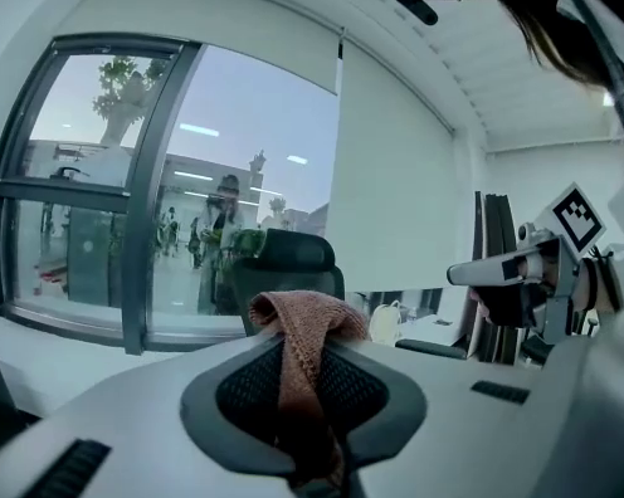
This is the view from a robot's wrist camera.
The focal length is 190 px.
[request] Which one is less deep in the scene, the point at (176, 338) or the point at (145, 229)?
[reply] The point at (145, 229).
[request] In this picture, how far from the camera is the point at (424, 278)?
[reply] ~153.6 cm.
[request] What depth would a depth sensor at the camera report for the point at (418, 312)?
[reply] ~189.2 cm.
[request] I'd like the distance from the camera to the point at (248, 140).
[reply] ~82.8 cm.
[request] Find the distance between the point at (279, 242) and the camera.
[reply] ~74.0 cm.
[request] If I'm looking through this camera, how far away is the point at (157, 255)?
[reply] ~71.0 cm.
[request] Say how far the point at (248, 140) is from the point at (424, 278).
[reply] ~167.5 cm.
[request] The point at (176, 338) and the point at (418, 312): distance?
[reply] ~214.4 cm.
